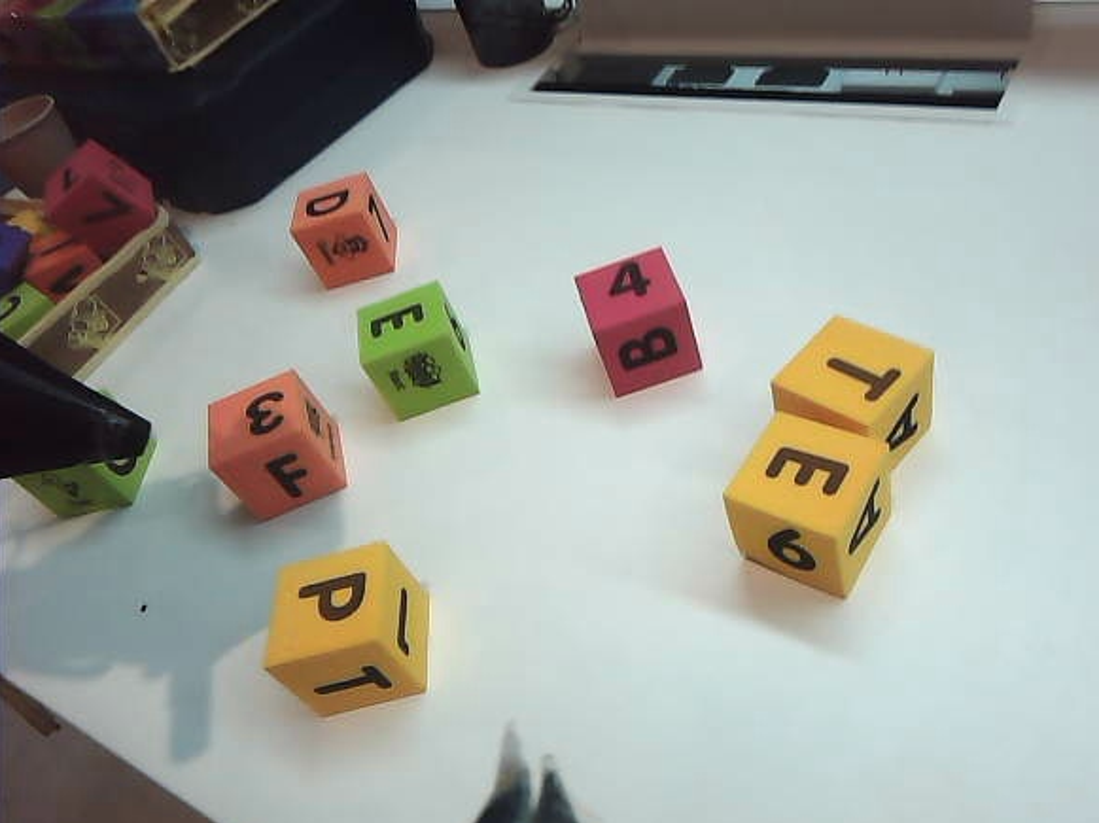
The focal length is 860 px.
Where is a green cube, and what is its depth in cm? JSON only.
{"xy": [415, 349], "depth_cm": 46.8}
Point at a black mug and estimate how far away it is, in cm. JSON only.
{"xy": [511, 33], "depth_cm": 75.7}
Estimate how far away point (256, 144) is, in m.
0.70
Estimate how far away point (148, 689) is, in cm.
42.3
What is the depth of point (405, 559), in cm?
43.6
